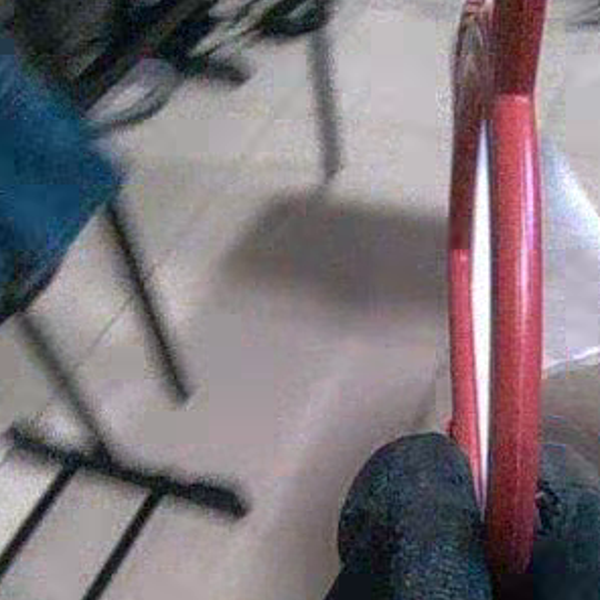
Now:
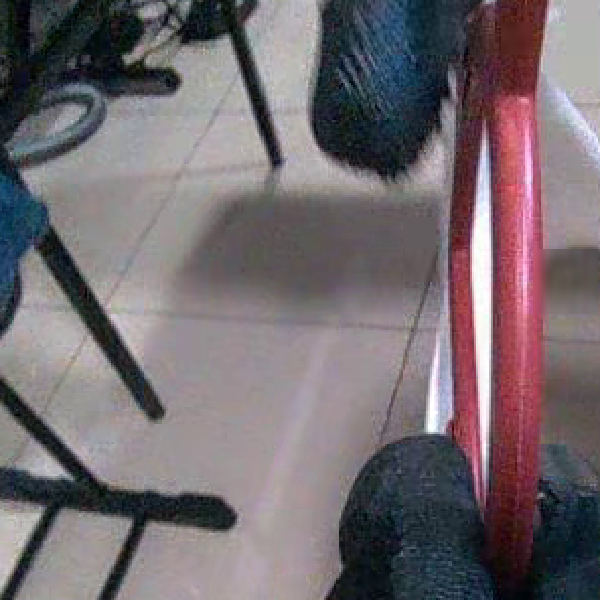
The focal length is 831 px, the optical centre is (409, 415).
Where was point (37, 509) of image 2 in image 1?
[51, 472]
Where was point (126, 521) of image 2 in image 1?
[139, 496]
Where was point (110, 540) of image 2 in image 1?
[120, 512]
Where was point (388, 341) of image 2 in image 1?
[414, 356]
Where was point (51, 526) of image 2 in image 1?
[63, 490]
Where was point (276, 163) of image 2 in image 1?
[331, 169]
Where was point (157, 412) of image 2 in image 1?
[182, 393]
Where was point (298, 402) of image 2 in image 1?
[326, 405]
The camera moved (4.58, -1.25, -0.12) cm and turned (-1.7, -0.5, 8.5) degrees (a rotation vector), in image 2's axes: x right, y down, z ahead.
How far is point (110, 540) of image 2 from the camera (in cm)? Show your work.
In image 1: (120, 512)
Lens distortion: small
Without the rotation = (120, 512) rotated by (1.7, 0.5, -8.5) degrees = (145, 528)
Shift in x = 145 − 110 = 35 px
Pixels from centre = 145 − 409 = -264 px
Depth = (focal length × move right − pixels from centre × move ahead) ÷ shift = (831 × 4.58 − (-264) × (-0.12)) ÷ 35 = (3805.98 − 31.68) ÷ 35 = 3774.3 ÷ 35 = 107.8 cm
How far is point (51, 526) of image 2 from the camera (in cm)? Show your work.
In image 1: (63, 490)
Lens distortion: small
Without the rotation = (63, 490) rotated by (1.7, 0.5, -8.5) degrees = (85, 514)
Shift in x = 85 − 51 = 34 px
Pixels from centre = 85 − 409 = -324 px
Depth = (focal length × move right − pixels from centre × move ahead) ÷ shift = (831 × 4.58 − (-324) × (-0.12)) ÷ 34 = (3805.98 − 38.88) ÷ 34 = 3767.1 ÷ 34 = 110.8 cm
